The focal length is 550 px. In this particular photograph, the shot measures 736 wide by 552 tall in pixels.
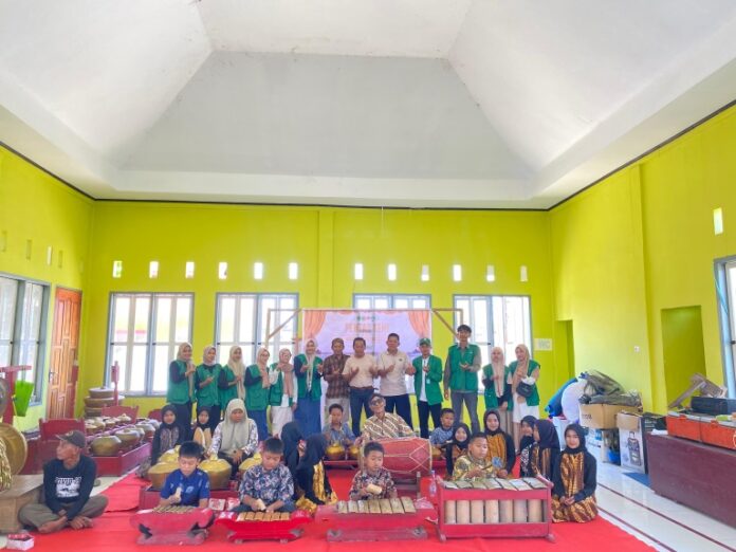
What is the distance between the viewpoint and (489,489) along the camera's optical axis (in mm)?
4375

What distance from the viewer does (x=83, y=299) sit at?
391 inches

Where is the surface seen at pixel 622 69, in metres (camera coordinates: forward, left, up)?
(6.34, -2.96, 2.40)

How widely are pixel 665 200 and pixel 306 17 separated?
18.3 feet

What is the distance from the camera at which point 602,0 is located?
18.5 feet

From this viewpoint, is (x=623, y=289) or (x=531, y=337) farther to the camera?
(x=531, y=337)

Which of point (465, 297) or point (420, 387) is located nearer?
point (420, 387)

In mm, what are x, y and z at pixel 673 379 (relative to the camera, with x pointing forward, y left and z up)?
(7422, -4148, -1402)

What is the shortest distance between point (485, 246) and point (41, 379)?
798 centimetres

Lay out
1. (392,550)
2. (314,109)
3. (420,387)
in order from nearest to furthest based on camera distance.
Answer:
(392,550)
(420,387)
(314,109)

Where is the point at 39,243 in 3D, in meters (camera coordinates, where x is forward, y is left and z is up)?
(8.39, 5.05, 0.50)

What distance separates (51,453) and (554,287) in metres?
8.70

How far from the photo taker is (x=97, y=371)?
988 centimetres

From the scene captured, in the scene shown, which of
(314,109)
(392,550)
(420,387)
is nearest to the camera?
(392,550)

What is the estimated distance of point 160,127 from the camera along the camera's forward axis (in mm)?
9117

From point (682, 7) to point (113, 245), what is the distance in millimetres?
9400

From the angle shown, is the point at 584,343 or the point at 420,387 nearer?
the point at 420,387

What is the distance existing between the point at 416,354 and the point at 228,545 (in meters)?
4.51

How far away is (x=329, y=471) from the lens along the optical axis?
6.29 m

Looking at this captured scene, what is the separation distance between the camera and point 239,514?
4.32 m

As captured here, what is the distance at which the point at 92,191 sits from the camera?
381 inches

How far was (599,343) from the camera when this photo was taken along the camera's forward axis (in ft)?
29.7

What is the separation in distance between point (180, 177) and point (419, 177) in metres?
4.25
